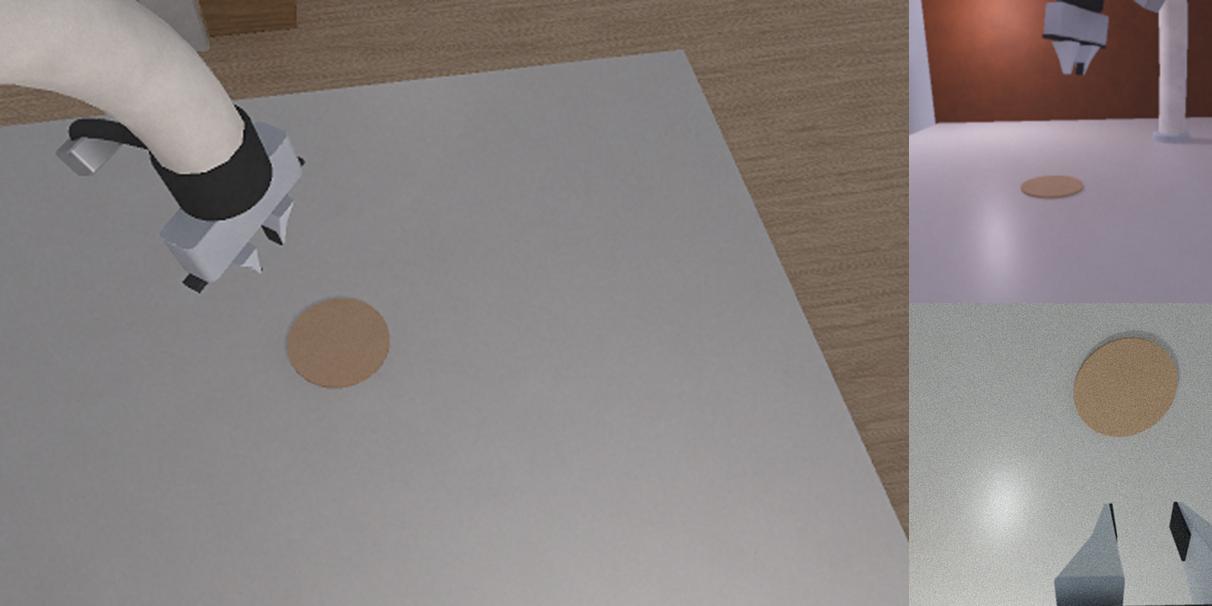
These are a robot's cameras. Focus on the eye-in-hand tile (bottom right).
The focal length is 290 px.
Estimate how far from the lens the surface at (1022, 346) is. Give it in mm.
257 mm
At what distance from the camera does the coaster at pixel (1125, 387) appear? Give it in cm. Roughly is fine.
28 cm
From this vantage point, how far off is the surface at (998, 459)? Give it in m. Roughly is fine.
0.32 m
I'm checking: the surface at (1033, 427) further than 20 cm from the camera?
yep
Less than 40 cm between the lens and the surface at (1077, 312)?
yep
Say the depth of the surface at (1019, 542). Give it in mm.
406 mm
